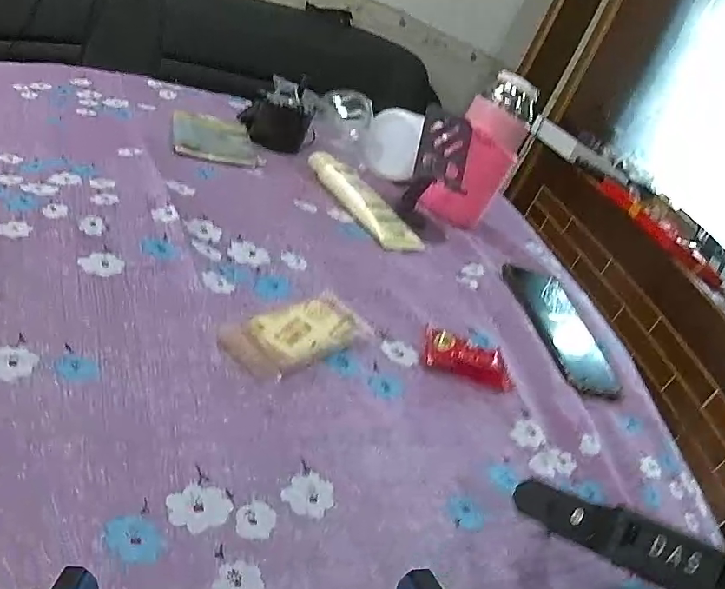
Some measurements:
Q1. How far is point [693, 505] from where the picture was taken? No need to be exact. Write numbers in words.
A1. three hundred seventy-one millimetres

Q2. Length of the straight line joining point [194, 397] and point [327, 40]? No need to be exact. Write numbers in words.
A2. one thousand four hundred seventy-nine millimetres

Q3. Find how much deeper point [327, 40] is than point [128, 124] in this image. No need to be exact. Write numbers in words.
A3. nine hundred ninety-two millimetres

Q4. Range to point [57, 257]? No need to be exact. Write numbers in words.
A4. two hundred seventy millimetres

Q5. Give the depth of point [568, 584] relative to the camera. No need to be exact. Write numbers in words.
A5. two hundred forty-four millimetres

